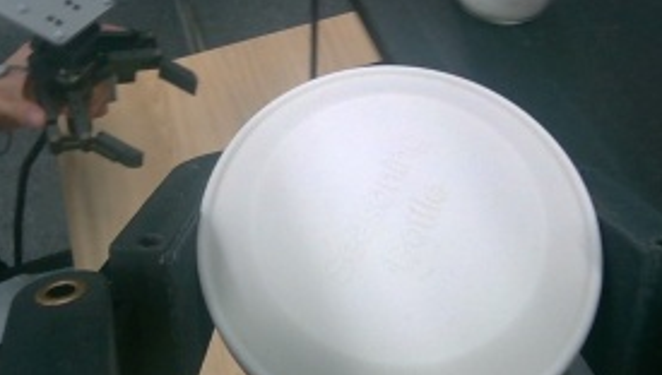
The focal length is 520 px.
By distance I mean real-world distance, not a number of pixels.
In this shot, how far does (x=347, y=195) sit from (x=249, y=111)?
0.648 metres

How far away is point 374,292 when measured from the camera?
84mm

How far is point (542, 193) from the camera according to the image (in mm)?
91

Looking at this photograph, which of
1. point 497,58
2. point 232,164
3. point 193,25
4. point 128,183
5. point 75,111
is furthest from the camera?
point 193,25

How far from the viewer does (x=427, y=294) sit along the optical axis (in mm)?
83

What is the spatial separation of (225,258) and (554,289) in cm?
5.3

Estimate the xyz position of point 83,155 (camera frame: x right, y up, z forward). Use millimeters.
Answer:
(-325, 43, 683)

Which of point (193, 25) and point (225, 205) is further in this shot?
point (193, 25)

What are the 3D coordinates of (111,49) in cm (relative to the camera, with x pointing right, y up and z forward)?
(-22.4, 14.2, 52.7)

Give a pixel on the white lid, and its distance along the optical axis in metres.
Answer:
(400, 246), 0.087 metres

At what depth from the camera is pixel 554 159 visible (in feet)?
0.310

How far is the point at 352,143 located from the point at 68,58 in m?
0.487

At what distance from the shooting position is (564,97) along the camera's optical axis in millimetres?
339

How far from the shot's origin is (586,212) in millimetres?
88

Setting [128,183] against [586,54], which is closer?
[586,54]

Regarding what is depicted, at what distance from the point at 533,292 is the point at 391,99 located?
4.8cm

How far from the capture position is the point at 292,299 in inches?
3.30

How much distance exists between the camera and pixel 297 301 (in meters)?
0.084
